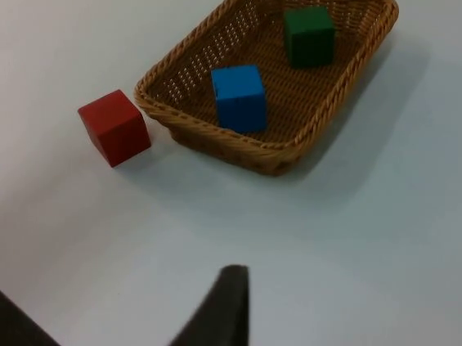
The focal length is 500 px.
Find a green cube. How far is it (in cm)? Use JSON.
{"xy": [307, 25], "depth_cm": 56.2}
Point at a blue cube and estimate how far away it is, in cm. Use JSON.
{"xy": [237, 84], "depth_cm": 50.0}
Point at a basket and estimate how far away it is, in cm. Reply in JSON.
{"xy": [242, 33], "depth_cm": 62.5}
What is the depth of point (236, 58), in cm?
61.2
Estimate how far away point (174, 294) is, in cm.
42.2
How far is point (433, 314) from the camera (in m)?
0.400
